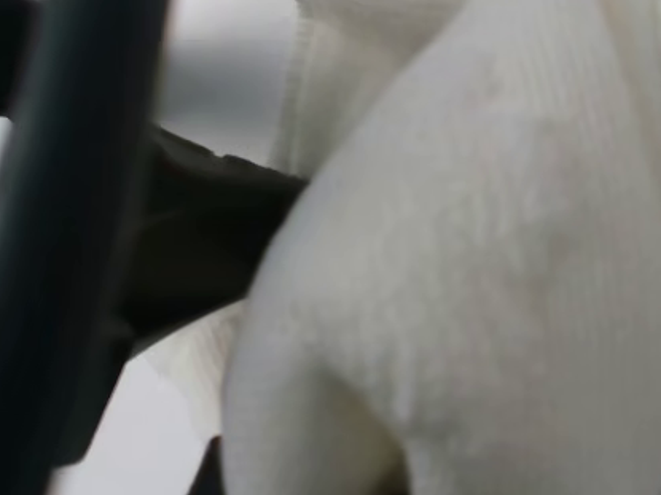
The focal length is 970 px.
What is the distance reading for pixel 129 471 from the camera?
233mm

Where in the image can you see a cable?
(26, 317)

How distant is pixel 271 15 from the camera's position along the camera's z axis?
0.646 feet

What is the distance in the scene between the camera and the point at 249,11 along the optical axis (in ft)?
0.66

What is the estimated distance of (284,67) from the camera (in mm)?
194

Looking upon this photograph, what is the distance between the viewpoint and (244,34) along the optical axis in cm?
20.3

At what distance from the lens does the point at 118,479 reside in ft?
0.78

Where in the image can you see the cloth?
[518,252]

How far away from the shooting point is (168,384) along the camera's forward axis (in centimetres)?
22.2
